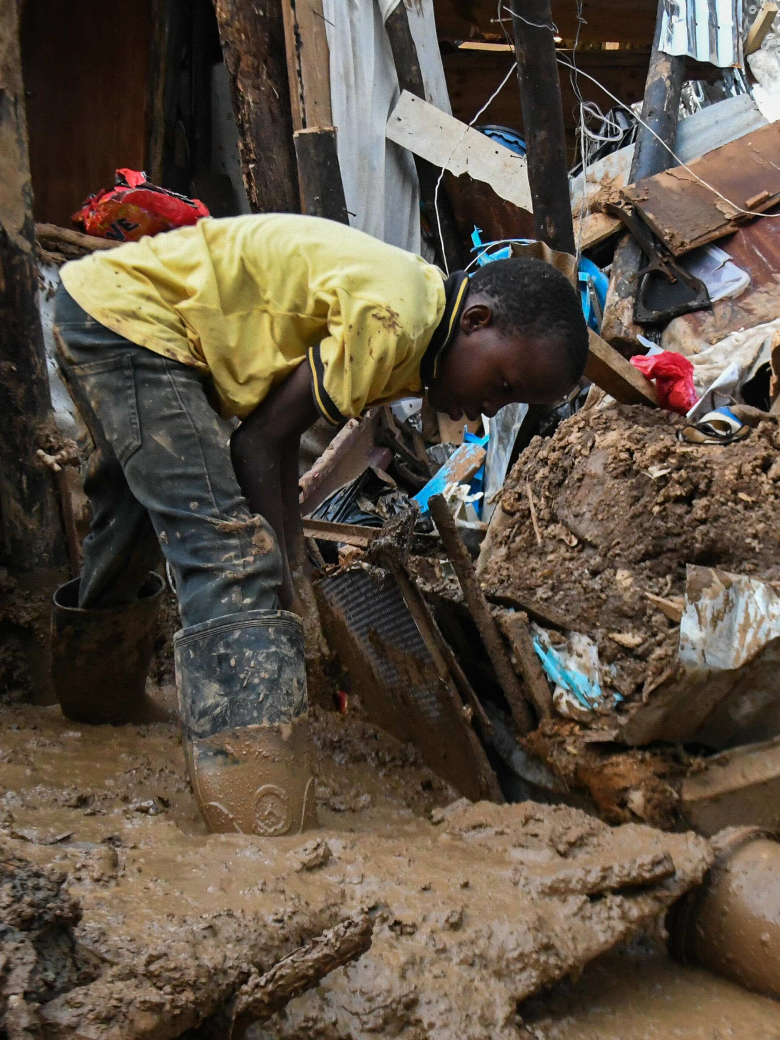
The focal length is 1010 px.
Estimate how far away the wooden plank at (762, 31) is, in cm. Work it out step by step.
Endpoints: (773, 3), (746, 54)
Real span ≈ 39.1 cm
Span in the image = √((773 - 746)² + (54 - 3)²) = 58 px
Distance = focal length · real span / span in the image = 1010 · 39.1 / 58 = 680.9 cm
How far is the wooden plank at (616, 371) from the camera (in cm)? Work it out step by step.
Endpoints: (589, 346), (657, 404)
Real span ≈ 32.2 cm
Span in the image = √((657 - 589)² + (404 - 346)²) = 89 px
Distance = focal length · real span / span in the image = 1010 · 32.2 / 89 = 365.4 cm
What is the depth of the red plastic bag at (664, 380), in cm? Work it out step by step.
Endpoints: (646, 354), (686, 414)
Real span ≈ 27.6 cm
Span in the image = √((686 - 646)² + (414 - 354)²) = 72 px
Distance = focal length · real span / span in the image = 1010 · 27.6 / 72 = 387.2 cm
